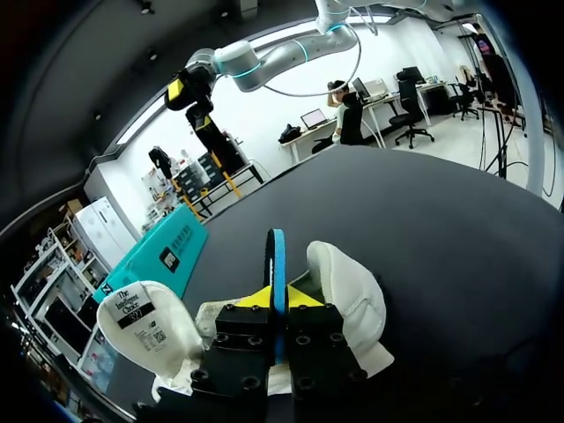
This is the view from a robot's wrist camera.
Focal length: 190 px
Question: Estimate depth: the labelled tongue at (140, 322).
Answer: 9.4 cm

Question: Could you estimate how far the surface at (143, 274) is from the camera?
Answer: 30.1 cm

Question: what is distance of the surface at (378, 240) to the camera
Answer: 23.9 cm

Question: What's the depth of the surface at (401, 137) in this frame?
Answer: 251.9 cm

